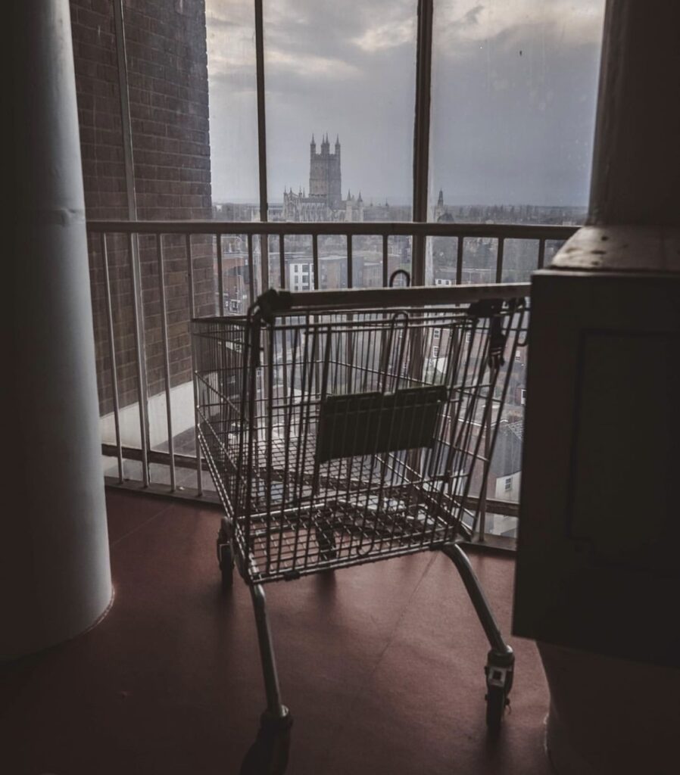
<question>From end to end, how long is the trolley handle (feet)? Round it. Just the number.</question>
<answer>2</answer>
